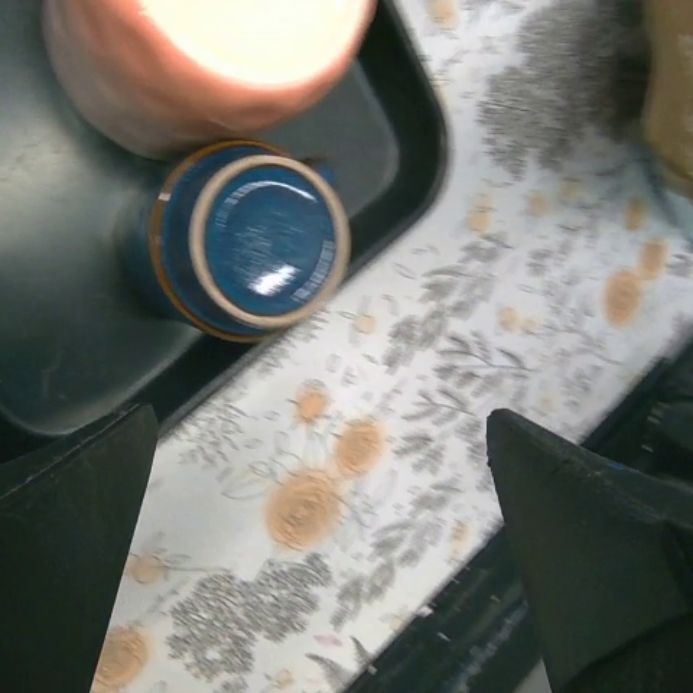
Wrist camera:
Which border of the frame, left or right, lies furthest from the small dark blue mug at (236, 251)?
right
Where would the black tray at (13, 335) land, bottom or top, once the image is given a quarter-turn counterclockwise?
bottom
